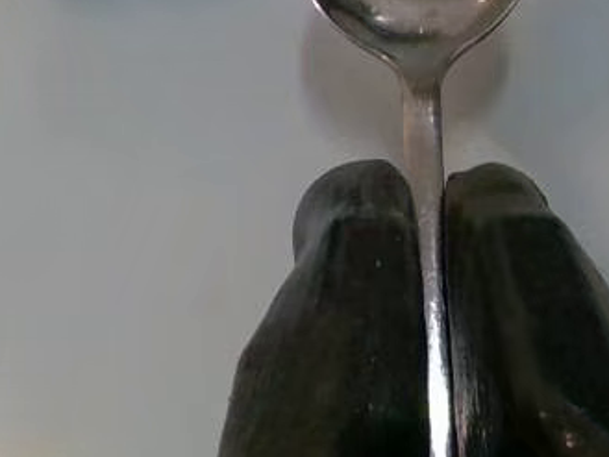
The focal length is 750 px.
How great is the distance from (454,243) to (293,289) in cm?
2.0

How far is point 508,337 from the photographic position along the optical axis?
6.5cm

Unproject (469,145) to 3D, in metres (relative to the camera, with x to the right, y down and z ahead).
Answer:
(0.028, -0.014, 0.124)

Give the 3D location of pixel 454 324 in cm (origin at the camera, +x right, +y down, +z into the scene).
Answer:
(1.6, 1.0, 7.9)

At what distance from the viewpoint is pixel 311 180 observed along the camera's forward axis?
124 millimetres

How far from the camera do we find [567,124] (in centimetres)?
12.1

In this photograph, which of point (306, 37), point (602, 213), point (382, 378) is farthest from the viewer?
point (306, 37)

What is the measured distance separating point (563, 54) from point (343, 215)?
0.067 metres

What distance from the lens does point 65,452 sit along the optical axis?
0.116 m

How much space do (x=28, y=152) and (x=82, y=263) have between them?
33 millimetres

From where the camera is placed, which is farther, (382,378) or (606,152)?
(606,152)

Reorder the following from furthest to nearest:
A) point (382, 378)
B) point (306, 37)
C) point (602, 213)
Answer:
point (306, 37) > point (602, 213) > point (382, 378)

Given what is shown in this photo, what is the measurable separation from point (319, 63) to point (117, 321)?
2.29 inches

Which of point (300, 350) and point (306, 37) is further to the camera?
point (306, 37)

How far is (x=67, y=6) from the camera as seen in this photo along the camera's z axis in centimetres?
17.5

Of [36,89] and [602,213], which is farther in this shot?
[36,89]

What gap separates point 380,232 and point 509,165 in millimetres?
39

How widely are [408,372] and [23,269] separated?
0.293ft

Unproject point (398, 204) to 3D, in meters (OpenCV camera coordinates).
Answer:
(0.011, -0.003, 0.089)

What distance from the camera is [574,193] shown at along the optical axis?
0.115 m

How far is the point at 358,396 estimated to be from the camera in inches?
2.43

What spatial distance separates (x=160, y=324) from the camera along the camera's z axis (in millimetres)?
120

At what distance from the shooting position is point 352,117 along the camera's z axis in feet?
0.424
